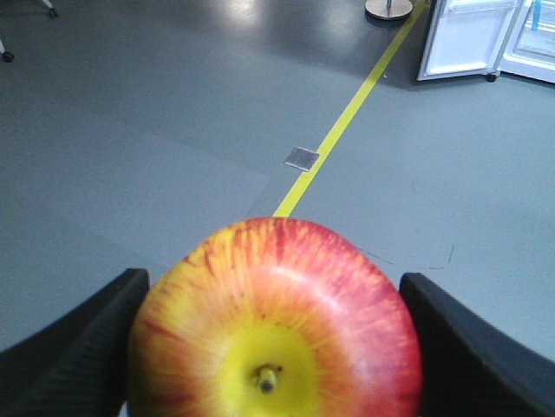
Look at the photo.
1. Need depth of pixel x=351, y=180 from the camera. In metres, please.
approximately 1.69 m
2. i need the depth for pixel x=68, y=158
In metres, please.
approximately 1.85 m
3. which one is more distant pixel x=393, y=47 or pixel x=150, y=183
pixel x=393, y=47
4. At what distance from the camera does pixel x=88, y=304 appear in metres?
approximately 0.10 m
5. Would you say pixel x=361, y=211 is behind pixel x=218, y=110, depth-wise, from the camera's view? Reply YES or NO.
NO
